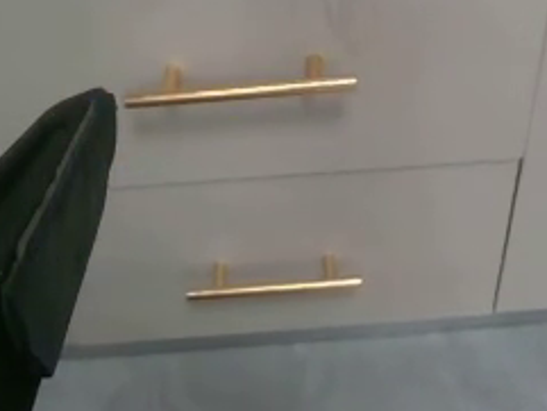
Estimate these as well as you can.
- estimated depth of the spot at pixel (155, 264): 0.631 m
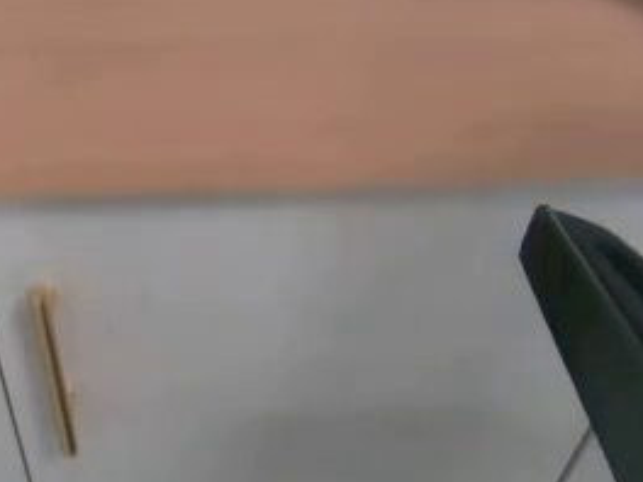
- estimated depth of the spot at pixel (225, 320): 0.429 m
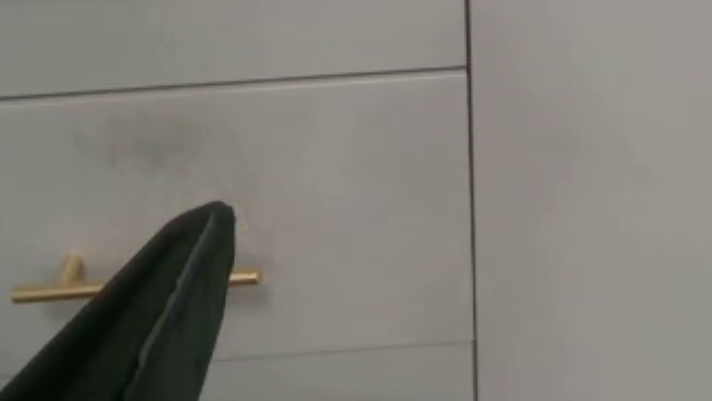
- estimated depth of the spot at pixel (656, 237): 0.420 m
